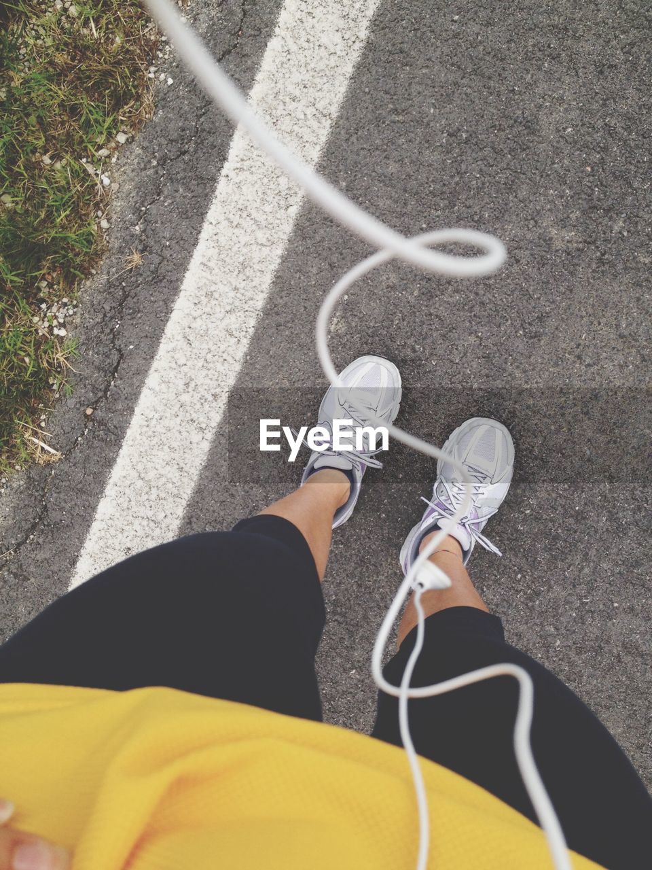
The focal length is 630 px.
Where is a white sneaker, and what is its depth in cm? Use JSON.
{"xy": [337, 406], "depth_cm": 88.0}
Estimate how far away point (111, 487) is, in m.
0.88
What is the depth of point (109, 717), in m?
0.48
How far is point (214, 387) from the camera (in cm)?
86.7
